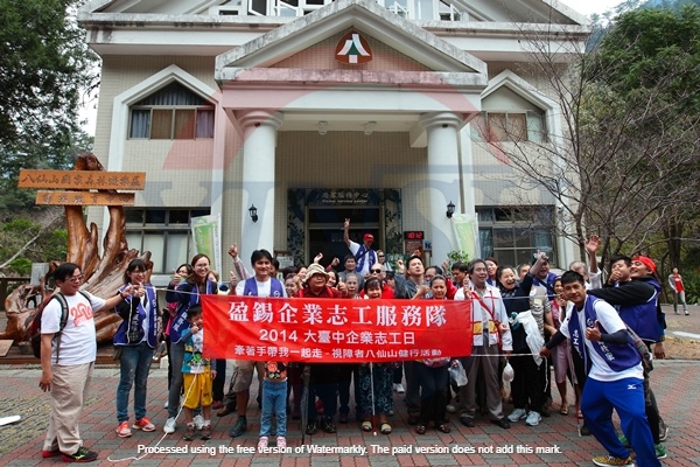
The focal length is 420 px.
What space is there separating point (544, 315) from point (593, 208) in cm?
382

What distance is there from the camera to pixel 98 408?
515 cm

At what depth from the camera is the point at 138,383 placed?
4375 mm

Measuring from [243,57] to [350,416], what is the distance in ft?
25.5

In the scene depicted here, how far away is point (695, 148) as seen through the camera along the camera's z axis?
779 centimetres

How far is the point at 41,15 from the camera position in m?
13.3

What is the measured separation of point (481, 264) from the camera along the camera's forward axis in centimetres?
471

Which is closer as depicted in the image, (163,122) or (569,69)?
(569,69)

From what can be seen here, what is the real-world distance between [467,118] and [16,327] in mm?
10063

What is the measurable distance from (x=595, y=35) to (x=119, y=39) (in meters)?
12.1

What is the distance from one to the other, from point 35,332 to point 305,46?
8.20 metres

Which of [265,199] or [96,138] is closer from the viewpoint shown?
[265,199]

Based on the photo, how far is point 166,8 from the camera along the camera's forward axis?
43.3 feet

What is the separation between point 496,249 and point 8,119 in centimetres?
1716

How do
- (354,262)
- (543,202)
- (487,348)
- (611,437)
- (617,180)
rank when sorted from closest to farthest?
(611,437) < (487,348) < (354,262) < (617,180) < (543,202)

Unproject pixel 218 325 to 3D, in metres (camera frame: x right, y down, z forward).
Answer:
(-1.32, 0.92, 4.26)

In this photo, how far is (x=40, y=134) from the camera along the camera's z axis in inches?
638

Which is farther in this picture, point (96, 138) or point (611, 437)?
point (96, 138)

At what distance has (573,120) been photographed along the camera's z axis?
9.21m

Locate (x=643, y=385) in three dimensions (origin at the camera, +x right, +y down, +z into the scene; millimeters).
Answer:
(2289, 1188, 3303)

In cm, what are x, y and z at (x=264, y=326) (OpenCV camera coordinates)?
(-87, 94, 429)

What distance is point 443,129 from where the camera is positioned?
982cm

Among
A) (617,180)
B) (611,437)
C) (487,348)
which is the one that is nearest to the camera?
(611,437)
